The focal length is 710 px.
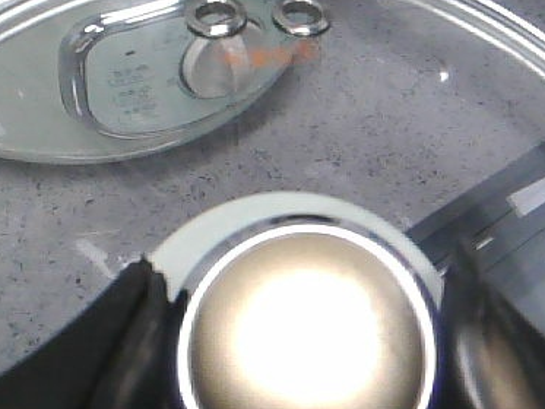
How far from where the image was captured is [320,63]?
1.365 ft

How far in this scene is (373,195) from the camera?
0.374 m

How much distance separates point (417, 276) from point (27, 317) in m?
0.257

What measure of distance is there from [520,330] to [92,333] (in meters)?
0.056

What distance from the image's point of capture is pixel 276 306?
4.44 inches

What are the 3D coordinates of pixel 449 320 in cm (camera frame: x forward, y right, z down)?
(10.9, 2.7, 1.8)

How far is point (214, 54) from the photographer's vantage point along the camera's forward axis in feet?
0.957

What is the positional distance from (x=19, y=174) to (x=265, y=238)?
0.925ft

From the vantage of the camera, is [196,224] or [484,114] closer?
[196,224]

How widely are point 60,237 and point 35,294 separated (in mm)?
30

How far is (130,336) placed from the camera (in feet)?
0.323

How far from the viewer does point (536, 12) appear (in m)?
0.447

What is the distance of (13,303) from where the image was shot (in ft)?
1.098

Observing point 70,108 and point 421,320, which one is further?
point 70,108

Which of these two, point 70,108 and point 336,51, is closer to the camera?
point 70,108

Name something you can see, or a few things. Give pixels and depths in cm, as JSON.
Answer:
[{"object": "pot", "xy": [27, 91], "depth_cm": 29.4}]

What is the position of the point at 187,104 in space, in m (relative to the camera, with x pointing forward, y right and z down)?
(0.313, -0.037, -0.044)

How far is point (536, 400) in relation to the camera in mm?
84
